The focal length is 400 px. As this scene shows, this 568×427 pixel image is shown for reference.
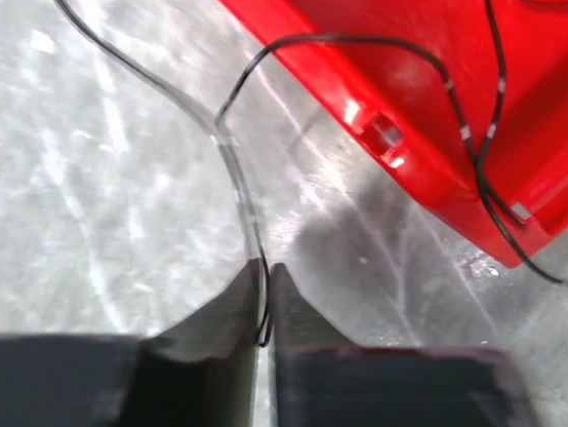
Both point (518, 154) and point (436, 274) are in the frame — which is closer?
point (518, 154)

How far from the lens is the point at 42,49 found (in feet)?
0.66

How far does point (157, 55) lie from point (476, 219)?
15.3 centimetres

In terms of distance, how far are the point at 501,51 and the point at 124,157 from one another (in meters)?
0.17

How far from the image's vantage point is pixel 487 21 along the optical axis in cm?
14.0

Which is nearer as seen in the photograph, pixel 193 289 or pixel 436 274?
pixel 436 274

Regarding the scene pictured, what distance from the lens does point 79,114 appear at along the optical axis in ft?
0.66

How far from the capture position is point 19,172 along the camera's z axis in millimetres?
220

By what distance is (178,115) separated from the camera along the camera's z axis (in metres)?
0.18

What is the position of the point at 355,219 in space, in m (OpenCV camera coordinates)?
(0.030, 0.002, 0.167)

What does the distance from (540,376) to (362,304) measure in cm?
7.4

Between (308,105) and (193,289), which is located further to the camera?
(193,289)

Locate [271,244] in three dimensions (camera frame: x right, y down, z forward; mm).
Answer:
(-6, 14, 181)

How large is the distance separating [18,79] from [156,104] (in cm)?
8.5

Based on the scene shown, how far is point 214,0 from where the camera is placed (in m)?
0.17

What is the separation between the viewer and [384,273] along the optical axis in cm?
16.7

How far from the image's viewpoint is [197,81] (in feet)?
0.59
